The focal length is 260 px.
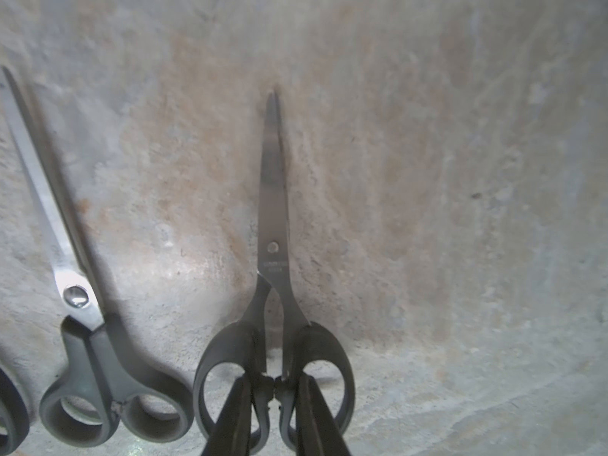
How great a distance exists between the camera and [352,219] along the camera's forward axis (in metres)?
0.087

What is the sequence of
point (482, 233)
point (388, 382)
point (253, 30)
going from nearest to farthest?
1. point (253, 30)
2. point (482, 233)
3. point (388, 382)

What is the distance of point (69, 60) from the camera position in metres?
0.062

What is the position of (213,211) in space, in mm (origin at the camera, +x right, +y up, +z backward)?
(-30, 5, -80)

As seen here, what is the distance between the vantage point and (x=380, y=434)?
0.419 feet

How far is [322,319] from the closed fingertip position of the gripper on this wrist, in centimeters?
3.0

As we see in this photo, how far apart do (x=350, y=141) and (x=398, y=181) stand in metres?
0.019

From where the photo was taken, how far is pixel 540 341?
0.114 metres

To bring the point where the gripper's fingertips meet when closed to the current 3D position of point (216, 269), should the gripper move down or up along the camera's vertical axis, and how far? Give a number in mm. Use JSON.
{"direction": "up", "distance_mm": 41}

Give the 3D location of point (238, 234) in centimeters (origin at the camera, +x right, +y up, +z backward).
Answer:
(-2.2, -0.2, -8.4)

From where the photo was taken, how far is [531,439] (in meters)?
0.137

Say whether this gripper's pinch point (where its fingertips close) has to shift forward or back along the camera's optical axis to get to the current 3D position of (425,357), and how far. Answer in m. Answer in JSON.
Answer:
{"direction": "forward", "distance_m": 0.020}

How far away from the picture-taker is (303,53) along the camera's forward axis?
6.9 cm

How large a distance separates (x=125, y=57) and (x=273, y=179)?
0.049m

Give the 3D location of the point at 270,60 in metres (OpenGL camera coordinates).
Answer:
(-0.009, 0.041, -0.069)

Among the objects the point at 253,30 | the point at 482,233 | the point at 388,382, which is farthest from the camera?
the point at 388,382

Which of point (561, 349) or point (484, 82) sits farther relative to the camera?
point (561, 349)

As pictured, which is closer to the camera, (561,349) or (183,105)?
(183,105)

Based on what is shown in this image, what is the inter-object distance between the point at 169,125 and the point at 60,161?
0.036 m

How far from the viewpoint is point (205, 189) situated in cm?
7.8

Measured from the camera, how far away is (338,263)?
92 millimetres

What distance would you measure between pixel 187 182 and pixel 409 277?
0.082 metres

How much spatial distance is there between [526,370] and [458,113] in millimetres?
108

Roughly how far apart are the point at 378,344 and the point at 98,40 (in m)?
0.130

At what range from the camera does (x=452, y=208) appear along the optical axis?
0.089 m

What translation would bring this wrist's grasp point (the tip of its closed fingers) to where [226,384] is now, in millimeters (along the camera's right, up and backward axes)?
(-23, -9, -14)
